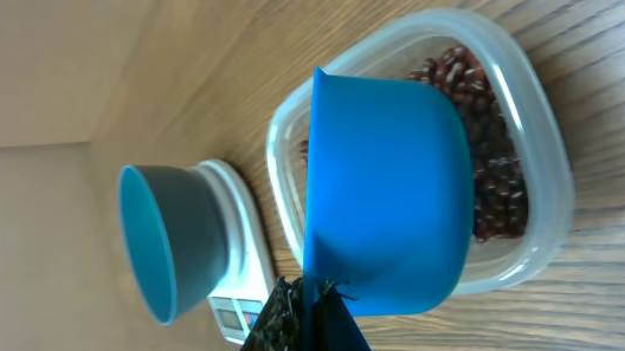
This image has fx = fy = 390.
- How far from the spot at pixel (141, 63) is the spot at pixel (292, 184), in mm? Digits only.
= 517
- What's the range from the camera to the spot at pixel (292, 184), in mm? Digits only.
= 247
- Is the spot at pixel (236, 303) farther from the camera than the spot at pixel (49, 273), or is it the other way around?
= spot at pixel (49, 273)
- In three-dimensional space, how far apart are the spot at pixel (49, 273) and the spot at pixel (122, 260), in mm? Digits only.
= 193
